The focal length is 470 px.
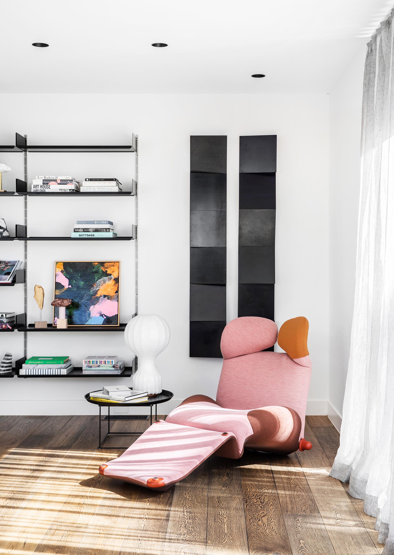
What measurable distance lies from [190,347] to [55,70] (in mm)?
2426

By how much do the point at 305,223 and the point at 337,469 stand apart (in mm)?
2024

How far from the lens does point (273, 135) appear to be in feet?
12.8

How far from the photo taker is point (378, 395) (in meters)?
2.37

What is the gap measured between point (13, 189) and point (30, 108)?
71 cm

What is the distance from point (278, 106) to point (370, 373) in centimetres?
250

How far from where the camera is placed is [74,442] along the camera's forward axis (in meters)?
3.38

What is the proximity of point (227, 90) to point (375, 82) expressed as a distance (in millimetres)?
1586

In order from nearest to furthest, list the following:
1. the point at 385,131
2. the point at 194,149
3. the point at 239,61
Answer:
the point at 385,131 → the point at 239,61 → the point at 194,149

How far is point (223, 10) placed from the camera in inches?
104

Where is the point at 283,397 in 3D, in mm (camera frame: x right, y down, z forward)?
(601, 837, 3254)

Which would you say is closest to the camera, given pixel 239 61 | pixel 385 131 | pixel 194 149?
pixel 385 131

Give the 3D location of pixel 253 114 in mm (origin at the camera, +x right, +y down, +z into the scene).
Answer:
(485, -1399, 3998)

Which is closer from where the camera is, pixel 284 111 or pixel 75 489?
pixel 75 489

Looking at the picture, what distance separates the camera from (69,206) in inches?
158

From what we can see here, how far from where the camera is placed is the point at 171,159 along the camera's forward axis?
4020mm

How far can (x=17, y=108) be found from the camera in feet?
13.2

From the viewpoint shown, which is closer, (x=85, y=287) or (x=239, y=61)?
(x=239, y=61)

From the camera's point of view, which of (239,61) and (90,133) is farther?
(90,133)

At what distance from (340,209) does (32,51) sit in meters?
2.50

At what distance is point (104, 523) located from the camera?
2248mm

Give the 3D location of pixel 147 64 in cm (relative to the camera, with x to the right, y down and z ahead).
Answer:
(-36, -155, 339)

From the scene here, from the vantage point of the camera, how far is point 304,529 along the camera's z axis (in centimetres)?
220
